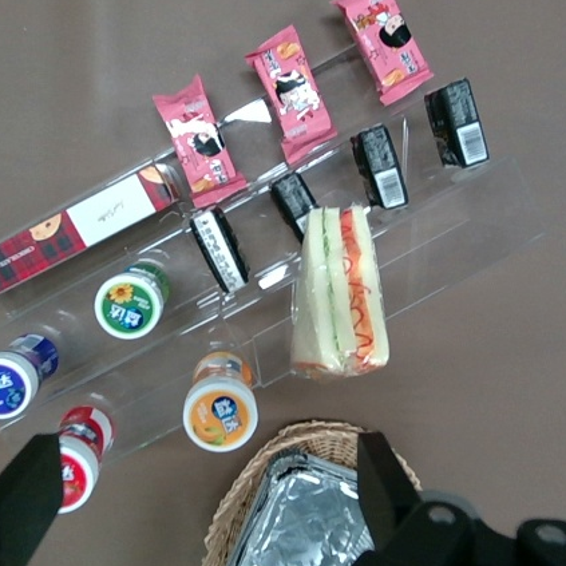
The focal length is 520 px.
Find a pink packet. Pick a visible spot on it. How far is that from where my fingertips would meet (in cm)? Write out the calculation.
Where the fingertips would meet: at (214, 438), depth ≈ 15.5 cm
Pink packet: at (394, 59), depth ≈ 50.8 cm
Ahead = object depth - fingertip depth = 50.8 - 15.5 = 35.3 cm
Right of the fingertips ≈ 15.6 cm
Down from the fingertips ≈ -25.4 cm
Straight-line distance = √(ahead² + right² + down²) = √(35.3² + 15.6² + (-25.4)²) = 46.2 cm
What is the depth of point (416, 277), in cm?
60.4
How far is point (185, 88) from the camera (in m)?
0.570
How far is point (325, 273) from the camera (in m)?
0.395
